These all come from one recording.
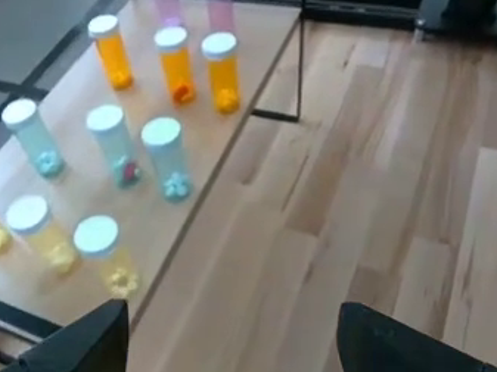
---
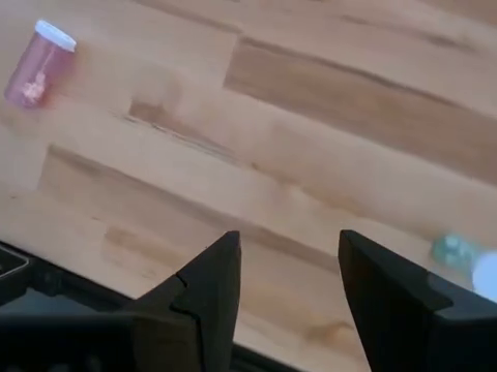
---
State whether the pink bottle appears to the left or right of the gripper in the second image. left
